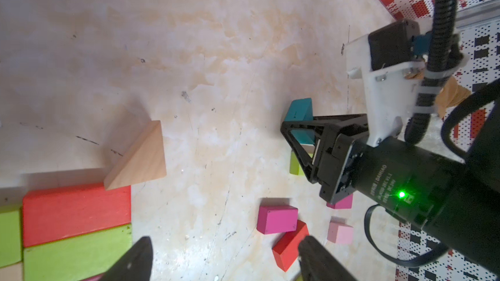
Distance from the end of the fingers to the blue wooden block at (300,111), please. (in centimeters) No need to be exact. 20
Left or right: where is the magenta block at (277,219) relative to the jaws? right
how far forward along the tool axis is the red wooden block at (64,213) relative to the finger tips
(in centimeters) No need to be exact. 3
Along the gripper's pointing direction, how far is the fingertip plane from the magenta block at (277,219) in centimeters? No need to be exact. 11
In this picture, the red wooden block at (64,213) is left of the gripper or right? left
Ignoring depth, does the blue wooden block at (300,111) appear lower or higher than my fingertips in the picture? higher
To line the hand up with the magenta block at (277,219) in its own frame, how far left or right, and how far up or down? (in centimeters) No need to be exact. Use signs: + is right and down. (6, 11)
